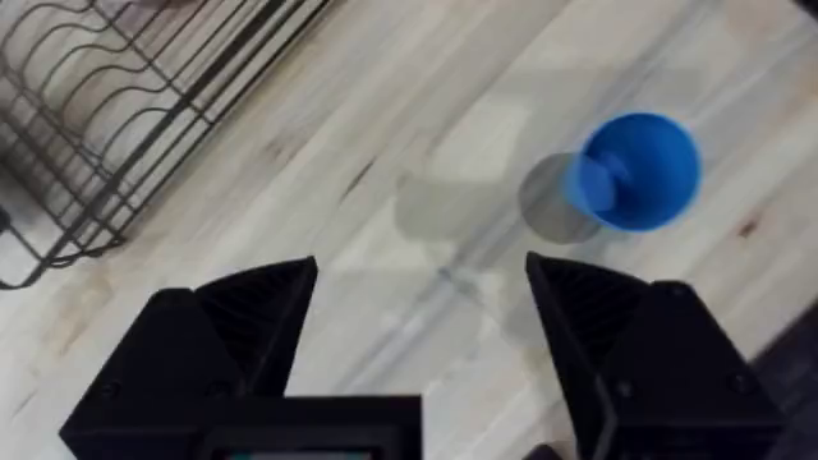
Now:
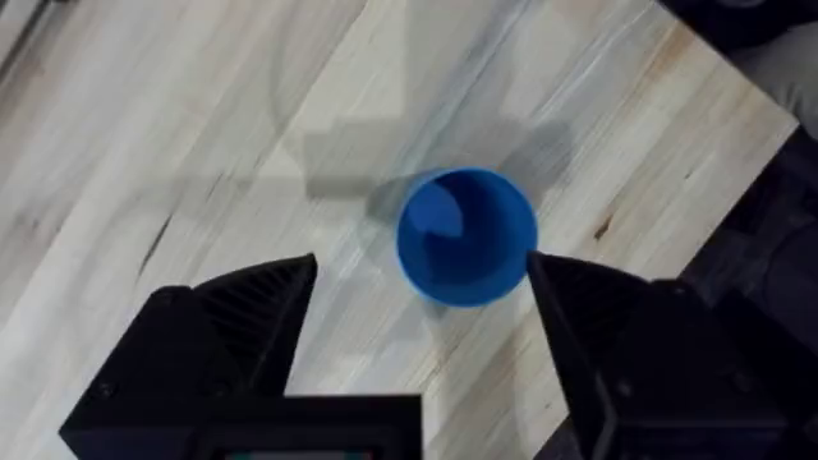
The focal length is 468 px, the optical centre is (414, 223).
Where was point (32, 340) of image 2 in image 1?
[251, 239]
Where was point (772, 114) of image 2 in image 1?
out of view
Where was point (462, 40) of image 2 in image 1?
[635, 47]
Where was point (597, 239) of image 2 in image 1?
[744, 237]
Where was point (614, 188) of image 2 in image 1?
[766, 190]
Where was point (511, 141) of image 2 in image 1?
hidden
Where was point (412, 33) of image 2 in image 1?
[593, 38]
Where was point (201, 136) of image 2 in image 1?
[412, 99]
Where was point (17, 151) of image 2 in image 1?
[282, 95]
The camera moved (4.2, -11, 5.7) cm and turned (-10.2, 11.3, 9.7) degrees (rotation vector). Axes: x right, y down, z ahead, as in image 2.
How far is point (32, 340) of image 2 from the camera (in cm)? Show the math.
Match in image 1: (251, 239)
Lens distortion: small
Without the rotation = (251, 239) rotated by (10.2, -11.3, -9.7) degrees = (136, 191)
Disparity in y = 191 - 340 = -149 px
Pixels from centre = 191 - 223 = -32 px
Depth = (focal length * move down - pixels from centre * move ahead) / disparity = (468 * (-11) - (-32) * 5.7) / (-149) = (-5148 - (-182.4)) / (-149) = -4965.6 / (-149) = 33.3 cm
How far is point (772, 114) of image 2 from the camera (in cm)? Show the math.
Match in image 1: out of view, so can't triangulate
Depth by eye ~ 34.9 cm
